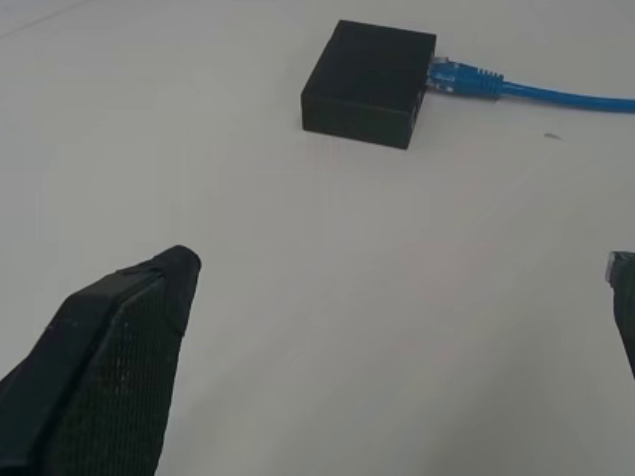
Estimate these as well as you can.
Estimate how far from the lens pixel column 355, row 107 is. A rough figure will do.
Around 22cm.

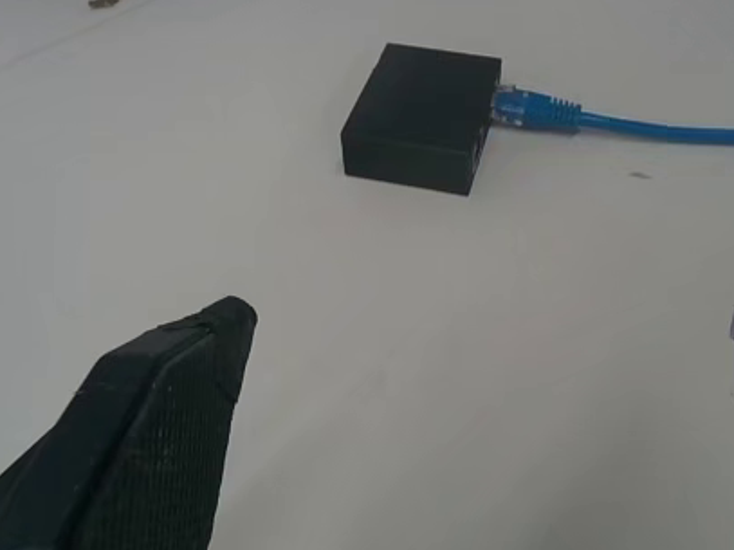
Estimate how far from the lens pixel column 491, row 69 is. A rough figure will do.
Around 24cm.

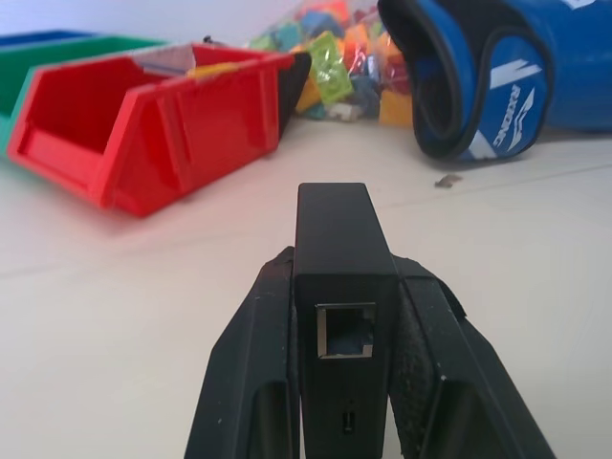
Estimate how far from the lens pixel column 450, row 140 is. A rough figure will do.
Around 28cm.

